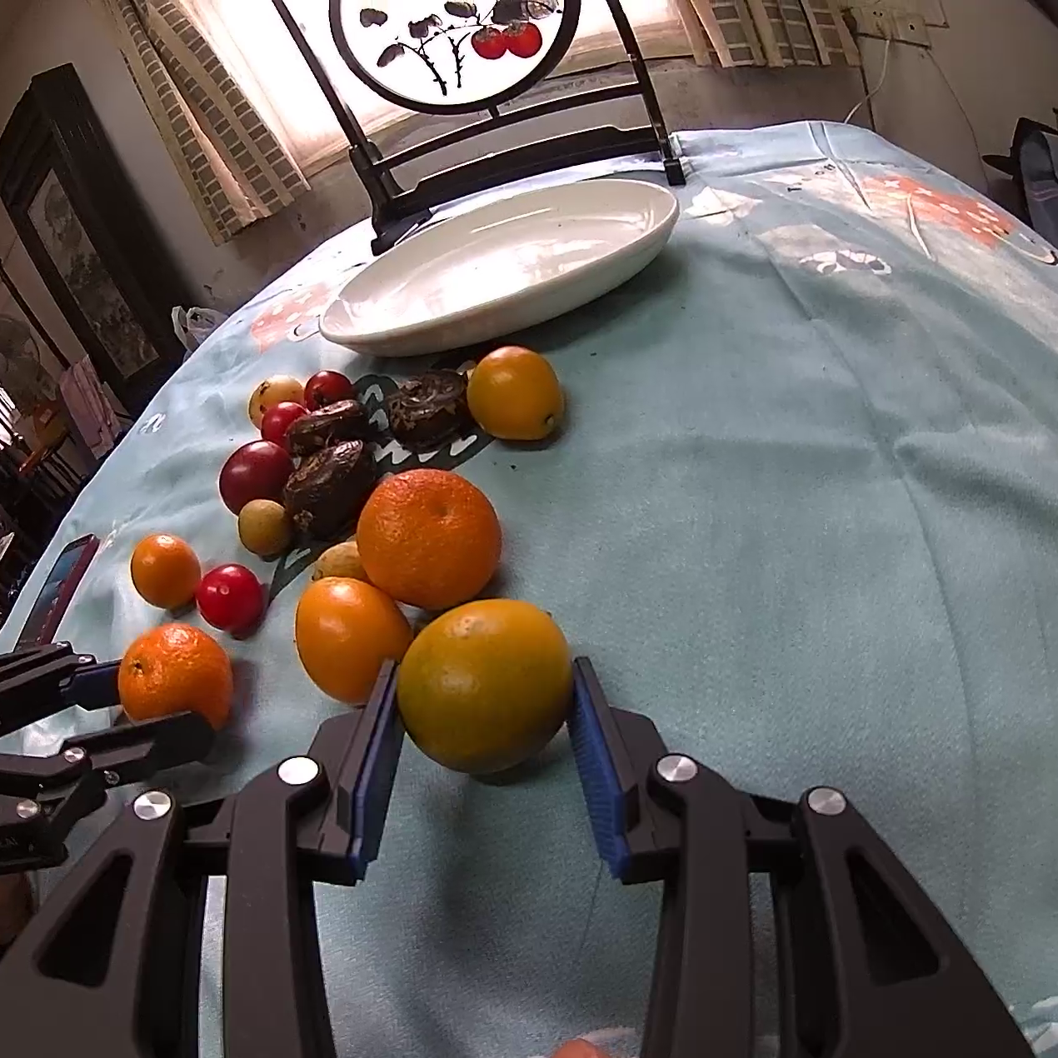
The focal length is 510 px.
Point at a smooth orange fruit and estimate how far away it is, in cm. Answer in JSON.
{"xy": [429, 531], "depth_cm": 14.6}
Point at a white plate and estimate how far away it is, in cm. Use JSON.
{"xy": [517, 261], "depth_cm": 33.2}
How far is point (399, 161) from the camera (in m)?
0.485
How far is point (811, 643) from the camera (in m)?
0.108
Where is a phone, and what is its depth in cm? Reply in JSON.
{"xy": [63, 588], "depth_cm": 31.5}
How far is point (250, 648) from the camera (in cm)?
18.9
